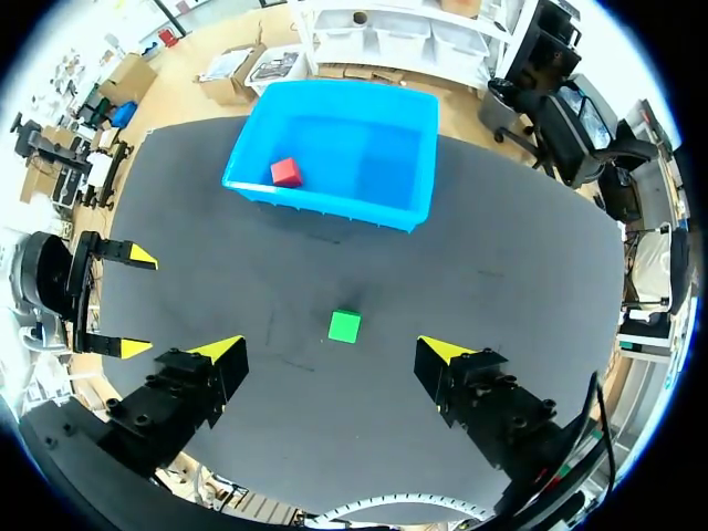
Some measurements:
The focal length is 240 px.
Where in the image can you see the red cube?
[285, 170]

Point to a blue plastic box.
[333, 204]

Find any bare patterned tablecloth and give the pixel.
not in the image

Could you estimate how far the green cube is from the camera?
23.7 cm

